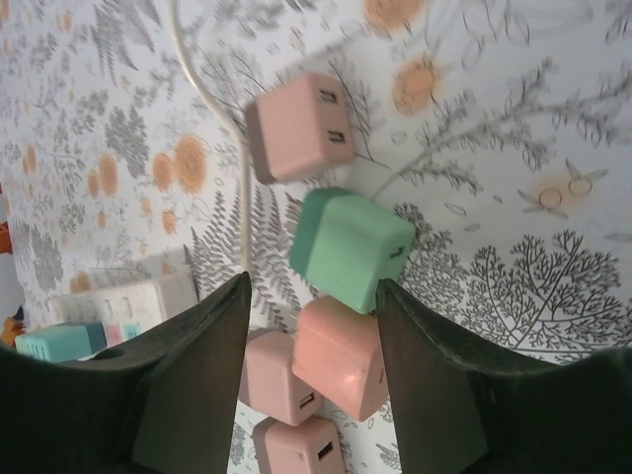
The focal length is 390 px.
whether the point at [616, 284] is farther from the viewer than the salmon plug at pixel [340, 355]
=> no
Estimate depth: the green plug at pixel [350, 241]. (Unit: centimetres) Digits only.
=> 15.6
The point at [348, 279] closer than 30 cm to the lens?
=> yes
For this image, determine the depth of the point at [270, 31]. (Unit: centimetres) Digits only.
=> 20.6
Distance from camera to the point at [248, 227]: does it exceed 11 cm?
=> yes
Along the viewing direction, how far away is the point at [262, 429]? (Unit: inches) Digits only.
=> 8.7
